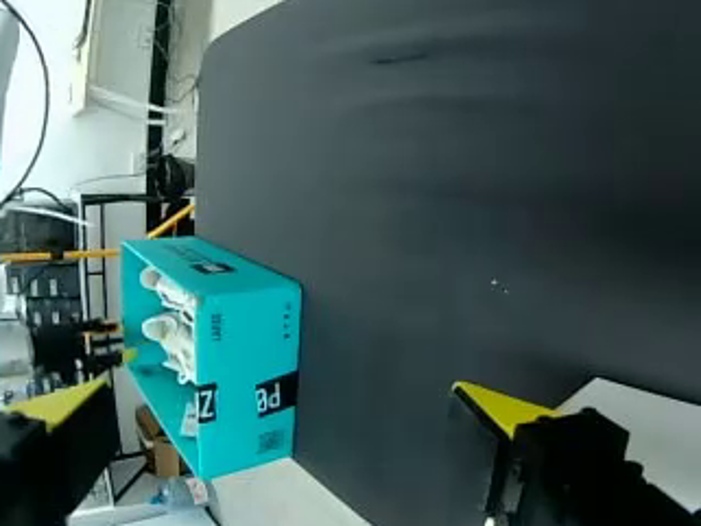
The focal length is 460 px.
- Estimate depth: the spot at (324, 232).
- 22.9 inches
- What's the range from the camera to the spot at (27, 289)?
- 93.6 inches
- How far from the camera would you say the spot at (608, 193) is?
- 12.3 inches
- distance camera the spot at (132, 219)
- 122.1 inches
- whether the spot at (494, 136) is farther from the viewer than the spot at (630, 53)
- yes
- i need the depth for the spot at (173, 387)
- 32.8 inches
